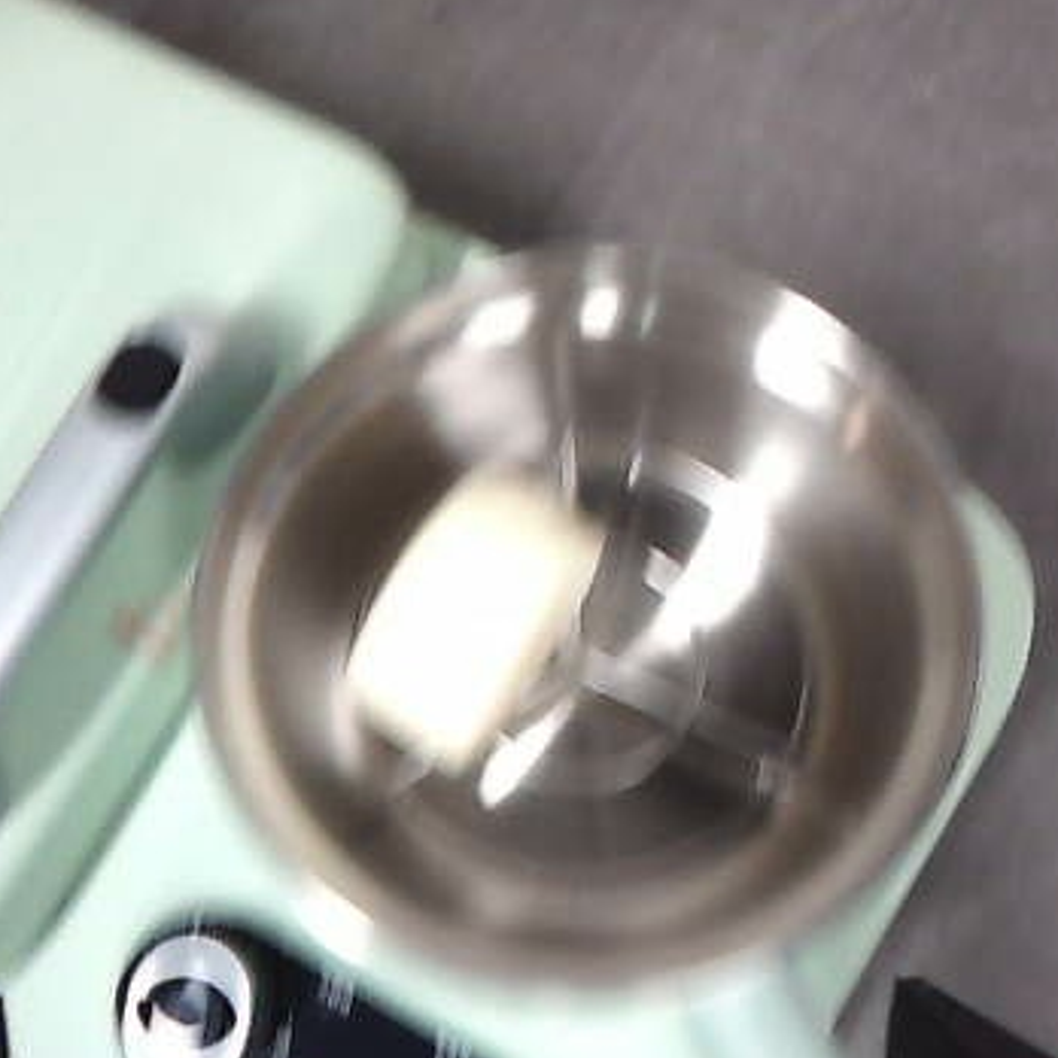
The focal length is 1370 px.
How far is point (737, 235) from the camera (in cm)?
42.1
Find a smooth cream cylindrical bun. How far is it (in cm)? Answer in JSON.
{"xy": [487, 585], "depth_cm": 28.7}
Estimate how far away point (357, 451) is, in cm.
29.0
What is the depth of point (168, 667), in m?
0.343
